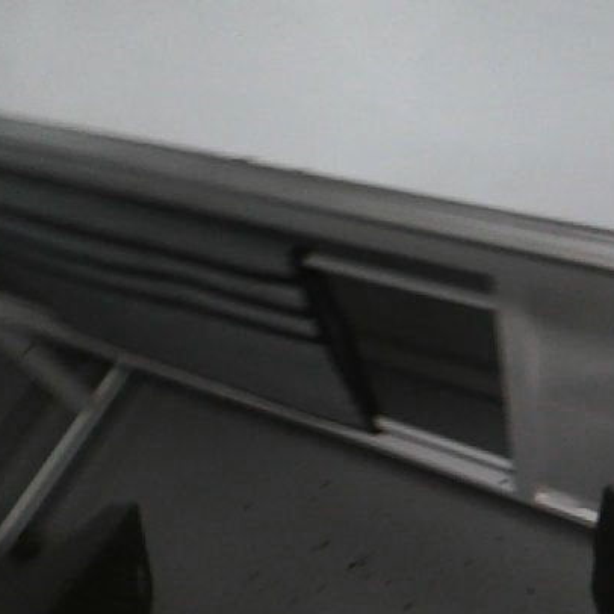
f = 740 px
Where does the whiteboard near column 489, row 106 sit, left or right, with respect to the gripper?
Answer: right
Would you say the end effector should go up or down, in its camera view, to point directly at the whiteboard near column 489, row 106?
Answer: up
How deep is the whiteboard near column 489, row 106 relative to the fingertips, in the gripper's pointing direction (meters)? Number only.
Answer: 0.240
